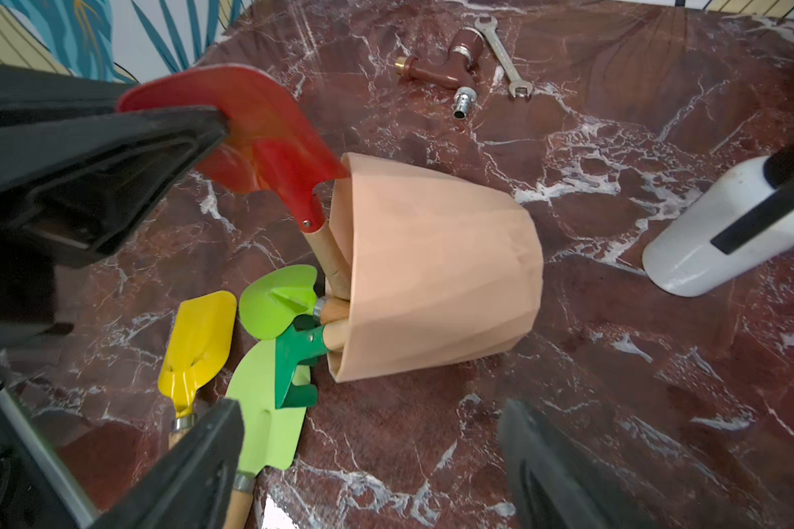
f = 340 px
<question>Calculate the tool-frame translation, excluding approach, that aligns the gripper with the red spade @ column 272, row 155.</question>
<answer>47mm left, then 43mm up.</answer>
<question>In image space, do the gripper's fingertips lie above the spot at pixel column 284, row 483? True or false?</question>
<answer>True.</answer>
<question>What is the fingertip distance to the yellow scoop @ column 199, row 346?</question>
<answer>260mm.</answer>
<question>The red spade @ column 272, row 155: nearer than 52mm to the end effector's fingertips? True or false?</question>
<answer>False.</answer>
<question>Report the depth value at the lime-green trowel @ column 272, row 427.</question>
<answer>274mm.</answer>
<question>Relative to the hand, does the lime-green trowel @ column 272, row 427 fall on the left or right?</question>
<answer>Left.</answer>
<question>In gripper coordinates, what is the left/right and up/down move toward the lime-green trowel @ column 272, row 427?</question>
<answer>80mm left, then 173mm down.</answer>
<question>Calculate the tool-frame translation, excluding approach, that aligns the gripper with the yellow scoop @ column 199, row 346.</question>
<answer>153mm left, then 137mm down.</answer>
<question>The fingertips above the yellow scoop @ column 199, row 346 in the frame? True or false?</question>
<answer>False.</answer>
